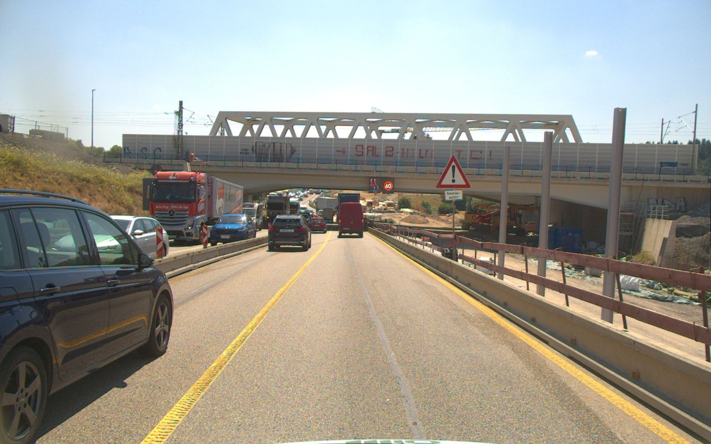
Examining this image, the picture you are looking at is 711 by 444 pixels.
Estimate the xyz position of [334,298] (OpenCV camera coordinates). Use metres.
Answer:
(-0.52, 1.48, 11.53)

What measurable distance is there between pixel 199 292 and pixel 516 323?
643 centimetres

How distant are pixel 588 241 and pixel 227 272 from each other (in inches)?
2323

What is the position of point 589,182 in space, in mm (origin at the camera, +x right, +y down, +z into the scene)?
(24314, -3645, 63724)

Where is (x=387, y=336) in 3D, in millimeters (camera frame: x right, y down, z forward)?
(347, 1500, 7993)

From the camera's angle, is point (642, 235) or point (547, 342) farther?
point (642, 235)

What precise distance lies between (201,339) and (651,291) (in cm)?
3392

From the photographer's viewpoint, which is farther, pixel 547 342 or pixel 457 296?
pixel 457 296

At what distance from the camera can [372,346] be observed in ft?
23.7

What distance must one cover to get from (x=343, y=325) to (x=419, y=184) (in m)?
60.9

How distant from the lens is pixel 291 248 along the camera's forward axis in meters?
29.4

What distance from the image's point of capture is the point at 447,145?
3136 inches

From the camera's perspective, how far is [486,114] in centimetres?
7955

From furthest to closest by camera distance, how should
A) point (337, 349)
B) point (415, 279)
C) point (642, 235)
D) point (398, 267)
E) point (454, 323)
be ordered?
point (642, 235), point (398, 267), point (415, 279), point (454, 323), point (337, 349)

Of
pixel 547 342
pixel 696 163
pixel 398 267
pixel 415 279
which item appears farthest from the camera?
pixel 696 163

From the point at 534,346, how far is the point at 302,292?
20.1 feet

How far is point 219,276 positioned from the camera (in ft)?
50.0

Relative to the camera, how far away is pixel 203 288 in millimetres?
12888

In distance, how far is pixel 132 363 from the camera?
5653mm

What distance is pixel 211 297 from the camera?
1145cm

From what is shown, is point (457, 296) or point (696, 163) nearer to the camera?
point (457, 296)

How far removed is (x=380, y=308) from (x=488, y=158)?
70.8 m

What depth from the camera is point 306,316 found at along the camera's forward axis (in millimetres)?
9347
